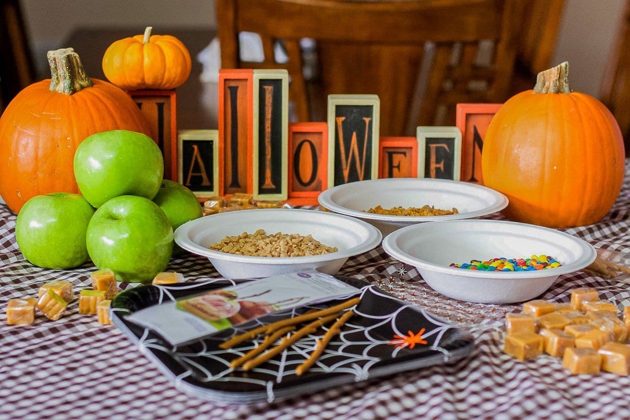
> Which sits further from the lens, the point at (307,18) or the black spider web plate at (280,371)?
the point at (307,18)
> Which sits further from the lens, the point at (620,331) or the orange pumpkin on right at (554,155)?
the orange pumpkin on right at (554,155)
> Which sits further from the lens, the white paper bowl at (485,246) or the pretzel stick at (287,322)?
the white paper bowl
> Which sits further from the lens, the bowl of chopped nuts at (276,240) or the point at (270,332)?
the bowl of chopped nuts at (276,240)
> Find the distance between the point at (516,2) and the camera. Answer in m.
roughly 1.331 m
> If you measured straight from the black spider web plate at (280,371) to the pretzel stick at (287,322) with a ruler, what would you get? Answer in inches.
roughly 2.2 in
